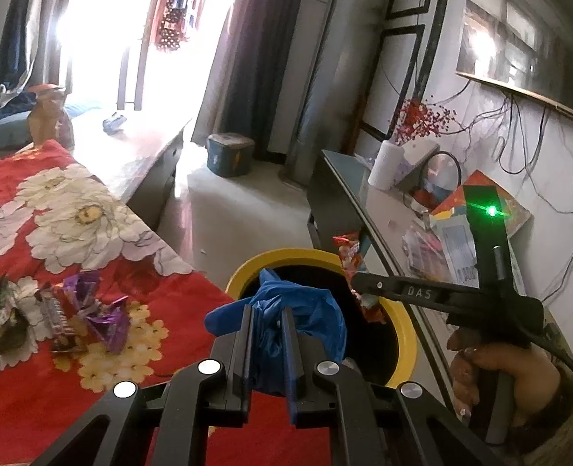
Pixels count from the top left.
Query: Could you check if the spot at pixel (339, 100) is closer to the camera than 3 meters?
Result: yes
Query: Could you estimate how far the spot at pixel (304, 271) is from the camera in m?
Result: about 0.44 meters
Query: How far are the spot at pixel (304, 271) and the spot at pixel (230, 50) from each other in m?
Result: about 1.82 meters
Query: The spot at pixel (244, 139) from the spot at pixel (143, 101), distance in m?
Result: about 1.13 meters
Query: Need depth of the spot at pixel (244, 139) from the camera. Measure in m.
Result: about 1.84 meters
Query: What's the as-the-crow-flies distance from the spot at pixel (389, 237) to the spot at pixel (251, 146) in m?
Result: about 1.38 meters
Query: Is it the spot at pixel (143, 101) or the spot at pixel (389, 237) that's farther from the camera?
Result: the spot at pixel (143, 101)
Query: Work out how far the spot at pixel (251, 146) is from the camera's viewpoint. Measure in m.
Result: about 1.85 meters
